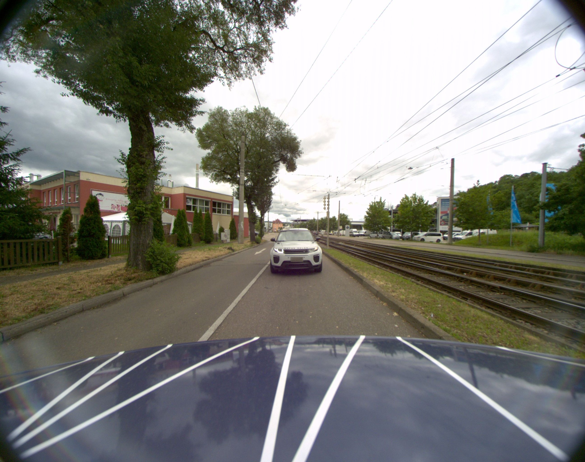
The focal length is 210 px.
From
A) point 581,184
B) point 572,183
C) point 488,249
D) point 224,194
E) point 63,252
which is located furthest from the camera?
point 224,194

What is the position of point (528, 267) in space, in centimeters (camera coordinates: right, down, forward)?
(1107, 163, 969)

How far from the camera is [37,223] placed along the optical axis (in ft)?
27.0

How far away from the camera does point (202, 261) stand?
10.2 meters

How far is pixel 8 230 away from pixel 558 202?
33.1 meters

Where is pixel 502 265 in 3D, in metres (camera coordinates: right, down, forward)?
(10.79, 1.68, 10.59)

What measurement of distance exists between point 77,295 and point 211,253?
8.19m

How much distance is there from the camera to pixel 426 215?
34060 millimetres

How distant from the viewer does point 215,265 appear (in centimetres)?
1044

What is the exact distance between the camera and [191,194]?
27087mm

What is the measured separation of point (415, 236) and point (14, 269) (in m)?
45.6

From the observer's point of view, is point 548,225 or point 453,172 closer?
point 548,225

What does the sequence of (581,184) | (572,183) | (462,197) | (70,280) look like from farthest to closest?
(462,197), (572,183), (581,184), (70,280)

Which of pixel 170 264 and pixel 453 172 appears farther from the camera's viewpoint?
pixel 453 172

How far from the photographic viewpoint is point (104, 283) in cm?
554

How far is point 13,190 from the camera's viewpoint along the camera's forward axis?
7.96 m

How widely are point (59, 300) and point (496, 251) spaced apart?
29.5 meters

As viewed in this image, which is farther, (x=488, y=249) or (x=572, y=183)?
(x=488, y=249)

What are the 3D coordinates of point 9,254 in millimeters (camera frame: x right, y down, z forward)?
(-9403, 714, 6799)

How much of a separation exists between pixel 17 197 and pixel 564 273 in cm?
2140

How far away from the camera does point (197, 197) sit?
2771cm

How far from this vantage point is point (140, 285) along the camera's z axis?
5899mm

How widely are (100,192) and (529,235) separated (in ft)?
154
